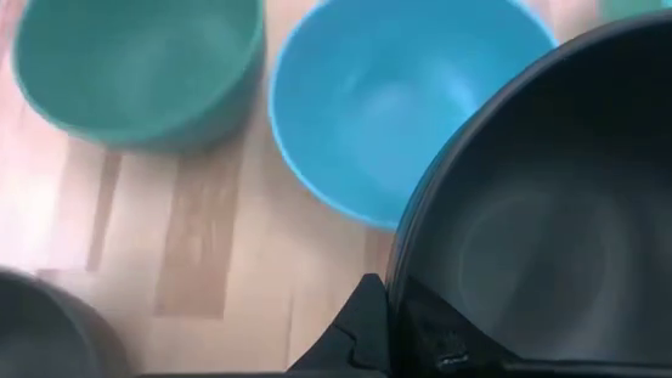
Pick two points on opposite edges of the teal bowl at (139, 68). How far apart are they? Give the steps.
Real size ≈ 13.6 cm
Edges: (16, 75), (259, 75)
Apparent size = 259 − 16 = 243 px
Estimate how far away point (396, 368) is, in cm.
8.3
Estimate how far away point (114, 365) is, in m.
0.187
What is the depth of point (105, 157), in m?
0.283
